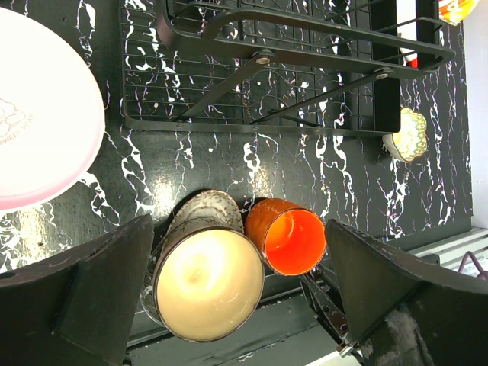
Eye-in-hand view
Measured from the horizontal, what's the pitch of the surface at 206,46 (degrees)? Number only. 86
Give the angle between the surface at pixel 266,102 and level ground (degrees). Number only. 1
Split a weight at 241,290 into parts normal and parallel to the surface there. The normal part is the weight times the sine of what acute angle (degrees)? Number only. 32
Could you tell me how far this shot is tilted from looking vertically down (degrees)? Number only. 25
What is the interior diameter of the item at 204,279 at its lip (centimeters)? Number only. 12.0
